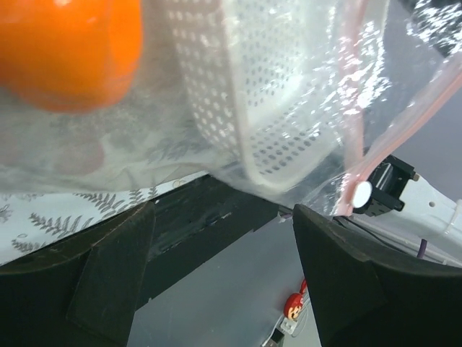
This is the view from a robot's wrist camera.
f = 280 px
How far are the pincers' tips from the white basket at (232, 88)? In centimeters, please. Number only.
7.1
